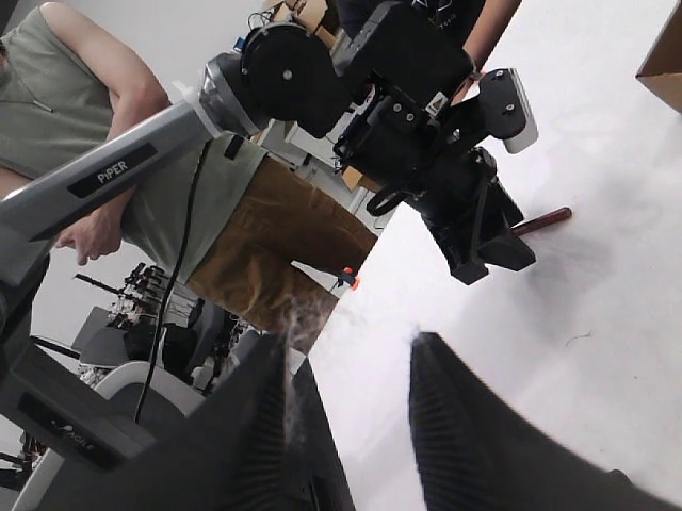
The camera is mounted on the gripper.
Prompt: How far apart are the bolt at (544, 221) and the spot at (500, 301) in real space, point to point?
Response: 74 millimetres

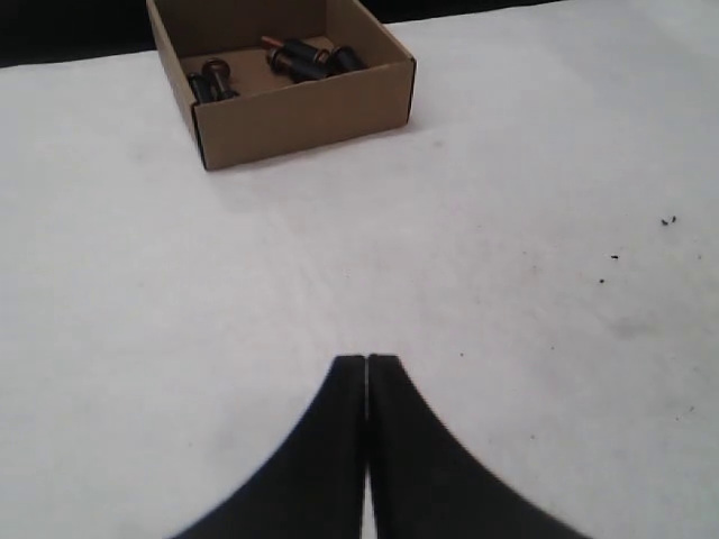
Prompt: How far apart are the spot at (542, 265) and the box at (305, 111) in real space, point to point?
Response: 173 millimetres

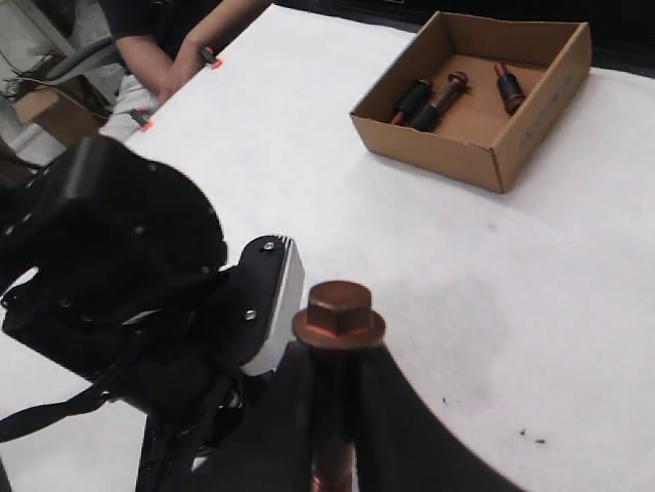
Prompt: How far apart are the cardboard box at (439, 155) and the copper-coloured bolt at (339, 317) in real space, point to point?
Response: 323 millimetres

